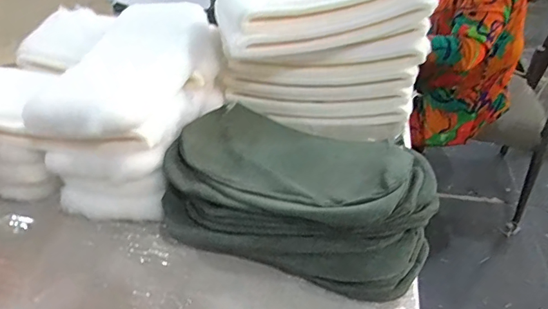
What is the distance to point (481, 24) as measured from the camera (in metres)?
1.232

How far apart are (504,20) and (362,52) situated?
1.872 ft

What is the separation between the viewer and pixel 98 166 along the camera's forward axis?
2.604 ft

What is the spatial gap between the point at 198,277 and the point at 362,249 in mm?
299

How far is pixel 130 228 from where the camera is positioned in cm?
88.2

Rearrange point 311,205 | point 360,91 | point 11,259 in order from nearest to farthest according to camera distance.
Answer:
point 311,205 < point 11,259 < point 360,91

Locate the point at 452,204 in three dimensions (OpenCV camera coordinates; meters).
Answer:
(0.778, 0.219, 1.893)

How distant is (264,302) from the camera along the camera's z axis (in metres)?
0.750

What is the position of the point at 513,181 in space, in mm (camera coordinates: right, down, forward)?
(1064, 121, 1933)

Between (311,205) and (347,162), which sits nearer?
(311,205)

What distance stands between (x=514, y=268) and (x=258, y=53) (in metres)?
1.347

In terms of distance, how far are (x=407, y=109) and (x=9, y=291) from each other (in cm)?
92.4

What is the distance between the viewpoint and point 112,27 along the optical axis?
1043mm

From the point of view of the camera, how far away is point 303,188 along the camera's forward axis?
79.3 centimetres

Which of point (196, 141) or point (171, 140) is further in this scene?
point (196, 141)

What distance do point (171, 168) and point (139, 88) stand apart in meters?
0.157

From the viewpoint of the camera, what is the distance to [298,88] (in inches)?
42.58

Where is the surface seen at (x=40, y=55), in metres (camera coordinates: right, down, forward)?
(-0.536, -0.228, 1.025)

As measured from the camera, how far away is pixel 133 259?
2.723 feet

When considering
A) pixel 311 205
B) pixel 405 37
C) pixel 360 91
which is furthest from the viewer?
pixel 360 91

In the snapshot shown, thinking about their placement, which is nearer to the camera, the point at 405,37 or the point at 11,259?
the point at 11,259

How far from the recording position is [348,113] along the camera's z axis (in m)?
1.106

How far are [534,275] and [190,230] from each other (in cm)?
135.8
